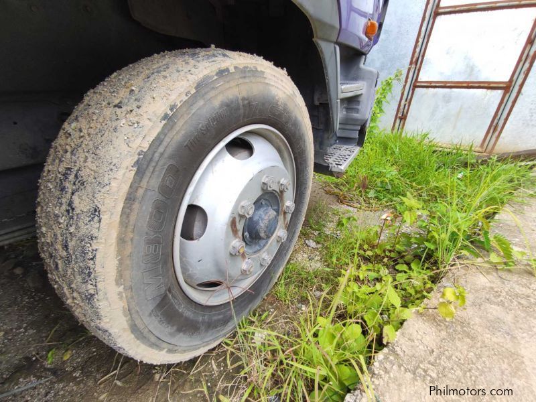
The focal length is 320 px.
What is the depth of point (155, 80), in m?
0.73
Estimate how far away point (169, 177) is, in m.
0.72
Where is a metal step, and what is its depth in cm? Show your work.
Location: (340, 157)
Opposite edges: (327, 164), (358, 147)
Size in the image = √((358 − 327)² + (164 − 147)²) = 35 px
Actual size ≈ 18.0 cm
Depth = focal length × actual size / size in the image = 320 × 18.0 / 35 = 164.6 cm
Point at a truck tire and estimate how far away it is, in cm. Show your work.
Location: (176, 199)
Opposite edges: (106, 341), (246, 54)
Size in the image = √((246 − 106)² + (341 − 54)²) = 319 px
Actual size ≈ 77.4 cm
Depth = focal length × actual size / size in the image = 320 × 77.4 / 319 = 77.6 cm
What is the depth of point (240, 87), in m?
0.83
